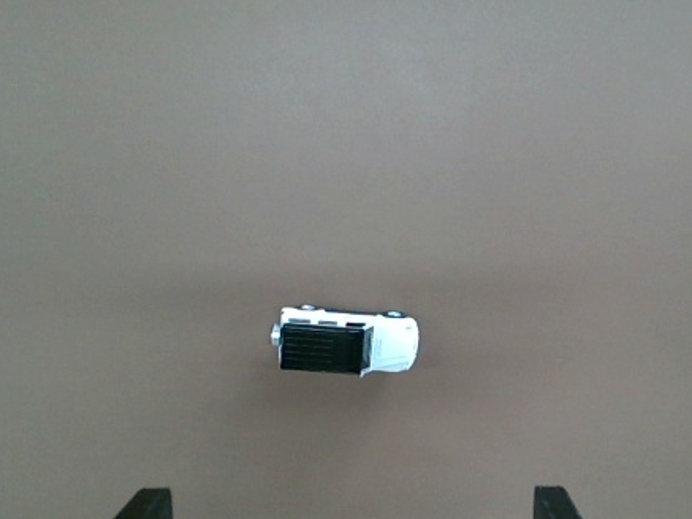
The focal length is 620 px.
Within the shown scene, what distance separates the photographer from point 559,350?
1.926ft

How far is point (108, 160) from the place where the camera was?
1.881 ft

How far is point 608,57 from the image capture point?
0.543m

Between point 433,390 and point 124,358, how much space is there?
11.80 inches

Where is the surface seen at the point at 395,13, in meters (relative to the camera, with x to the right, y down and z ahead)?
(0.044, -0.219, 0.546)

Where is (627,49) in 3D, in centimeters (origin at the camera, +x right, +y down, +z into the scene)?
(25.7, -19.2, 54.2)

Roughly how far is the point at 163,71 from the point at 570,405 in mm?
499

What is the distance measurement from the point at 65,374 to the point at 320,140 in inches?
13.06

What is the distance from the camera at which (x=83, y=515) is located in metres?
0.632

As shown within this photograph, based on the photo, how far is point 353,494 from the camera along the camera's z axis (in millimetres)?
621

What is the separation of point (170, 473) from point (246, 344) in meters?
0.156

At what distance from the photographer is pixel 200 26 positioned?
55.3cm

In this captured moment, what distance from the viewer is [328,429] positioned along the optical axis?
2.001 ft

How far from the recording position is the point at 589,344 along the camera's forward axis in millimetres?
584

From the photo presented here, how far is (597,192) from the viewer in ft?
1.841

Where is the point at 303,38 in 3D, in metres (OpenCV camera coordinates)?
(-0.037, -0.196, 0.552)

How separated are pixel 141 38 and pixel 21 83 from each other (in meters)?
0.114

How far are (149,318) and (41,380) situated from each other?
12.2 centimetres
